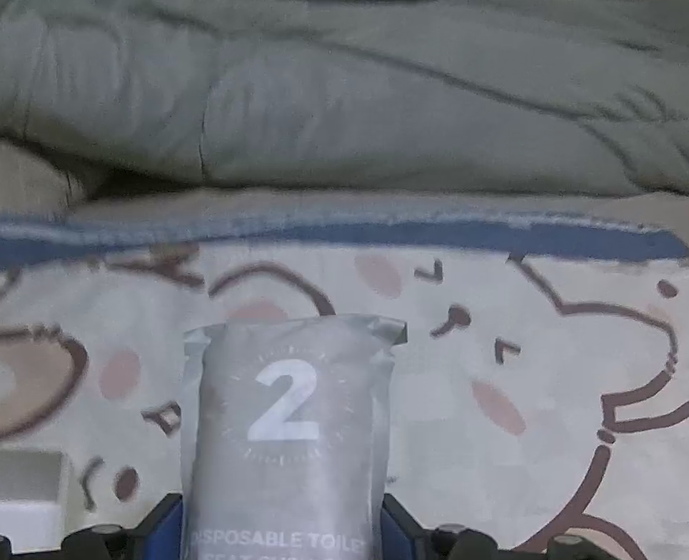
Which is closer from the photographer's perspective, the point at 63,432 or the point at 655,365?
the point at 63,432

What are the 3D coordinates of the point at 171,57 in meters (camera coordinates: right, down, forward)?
(-0.182, -0.256, 0.539)

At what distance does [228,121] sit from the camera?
0.54 m

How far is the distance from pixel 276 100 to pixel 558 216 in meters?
0.33

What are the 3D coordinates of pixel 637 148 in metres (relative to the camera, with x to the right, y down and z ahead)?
(0.402, -0.197, 0.642)

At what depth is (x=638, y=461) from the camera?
316mm

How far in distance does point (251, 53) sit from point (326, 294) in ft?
1.19

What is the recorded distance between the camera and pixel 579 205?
2.022 feet

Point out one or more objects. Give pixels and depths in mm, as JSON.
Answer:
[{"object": "cartoon-bear blanket", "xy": [531, 376], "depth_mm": 370}, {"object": "grey packet", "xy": [290, 468], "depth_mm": 135}]

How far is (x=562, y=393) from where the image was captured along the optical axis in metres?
0.36

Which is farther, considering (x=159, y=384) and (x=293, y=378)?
(x=159, y=384)

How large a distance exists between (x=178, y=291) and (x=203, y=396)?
25.7 centimetres

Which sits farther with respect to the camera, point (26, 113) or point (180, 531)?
point (26, 113)

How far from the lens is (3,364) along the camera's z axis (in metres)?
0.33

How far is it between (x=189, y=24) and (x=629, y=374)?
608 mm

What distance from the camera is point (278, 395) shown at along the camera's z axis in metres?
0.15

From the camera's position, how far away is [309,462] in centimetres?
13.7

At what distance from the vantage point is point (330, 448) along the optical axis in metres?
0.14
